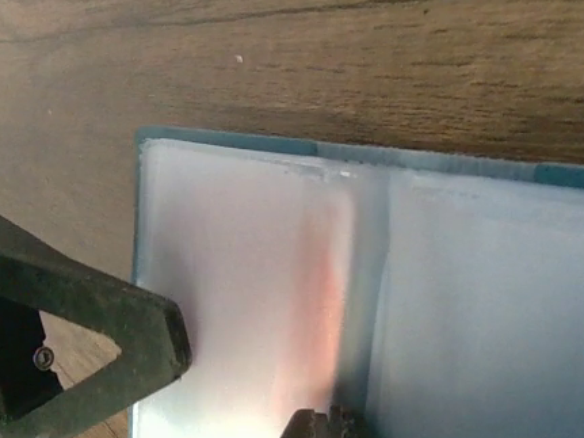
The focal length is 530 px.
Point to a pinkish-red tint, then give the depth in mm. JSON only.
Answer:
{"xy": [323, 300], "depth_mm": 96}

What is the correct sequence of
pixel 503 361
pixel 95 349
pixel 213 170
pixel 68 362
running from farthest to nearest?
pixel 68 362 > pixel 95 349 > pixel 213 170 > pixel 503 361

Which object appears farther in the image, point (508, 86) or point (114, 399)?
point (114, 399)

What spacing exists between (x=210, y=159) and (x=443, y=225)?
0.209 feet

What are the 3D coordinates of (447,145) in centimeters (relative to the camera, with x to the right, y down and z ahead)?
(2.4, -1.1, 8.2)

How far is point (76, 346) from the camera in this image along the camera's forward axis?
0.215 meters

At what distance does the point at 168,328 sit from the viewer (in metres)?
0.103

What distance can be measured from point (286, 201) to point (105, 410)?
61 mm

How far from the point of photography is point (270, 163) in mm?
109

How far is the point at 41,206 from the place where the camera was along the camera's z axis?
243 millimetres

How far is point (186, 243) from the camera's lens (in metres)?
0.129

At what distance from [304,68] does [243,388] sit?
0.068m

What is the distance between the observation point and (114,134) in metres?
0.179

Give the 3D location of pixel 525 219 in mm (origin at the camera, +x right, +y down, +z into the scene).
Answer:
(31, 0, 68)

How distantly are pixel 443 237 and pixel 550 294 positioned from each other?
18 millimetres

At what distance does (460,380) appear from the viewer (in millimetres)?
75

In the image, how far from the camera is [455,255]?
0.249 ft

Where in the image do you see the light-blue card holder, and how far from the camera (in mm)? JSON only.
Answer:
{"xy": [526, 374], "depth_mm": 68}

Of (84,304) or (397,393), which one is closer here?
(397,393)
